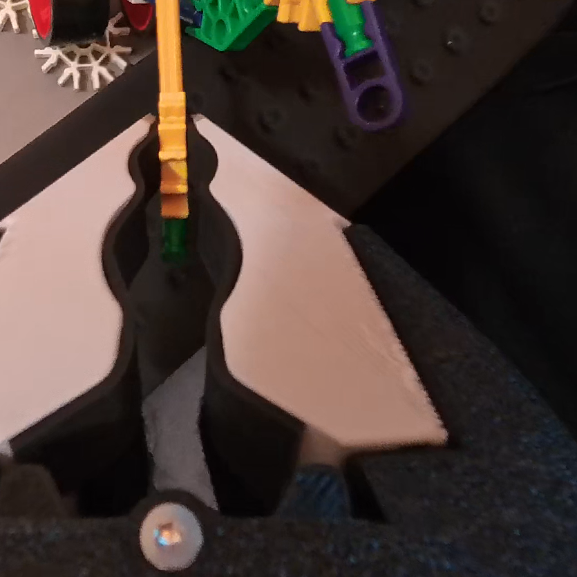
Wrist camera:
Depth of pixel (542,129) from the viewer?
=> It's about 22.3 cm away.
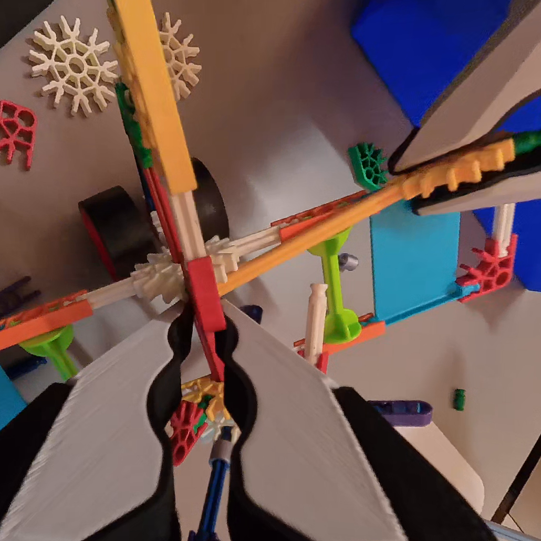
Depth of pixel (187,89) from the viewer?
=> It's about 22.5 cm away.
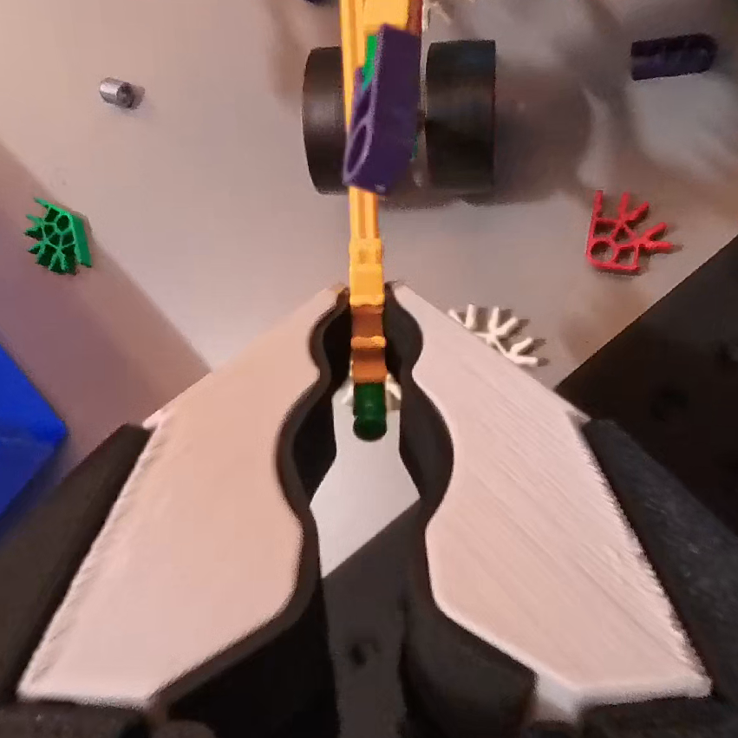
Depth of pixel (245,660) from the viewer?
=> It's about 6.6 cm away.
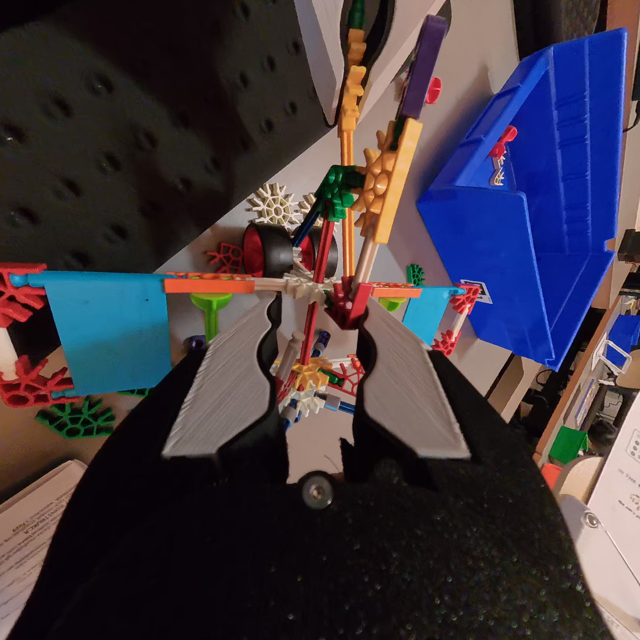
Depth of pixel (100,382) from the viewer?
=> It's about 11.9 cm away.
